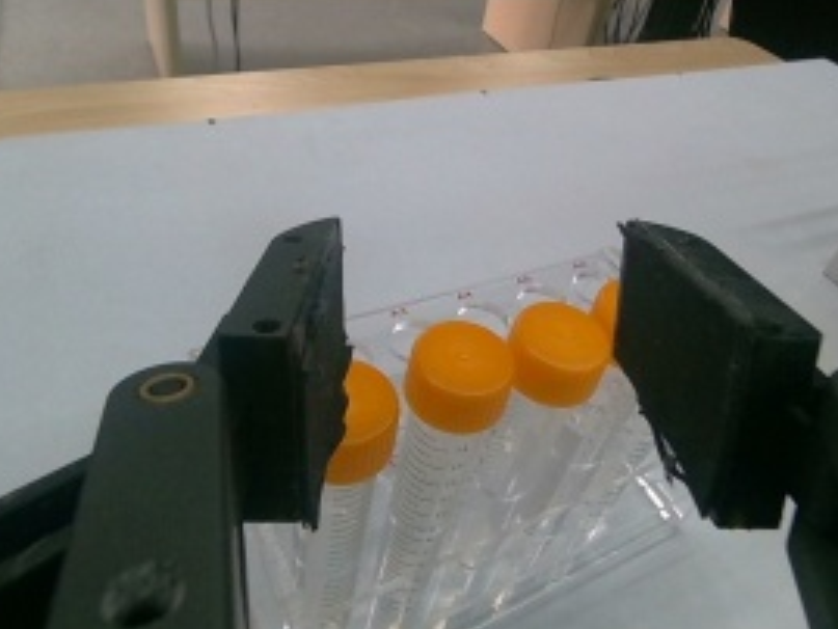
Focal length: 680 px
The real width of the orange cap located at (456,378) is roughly 20 mm.
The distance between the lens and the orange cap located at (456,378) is 128 mm.
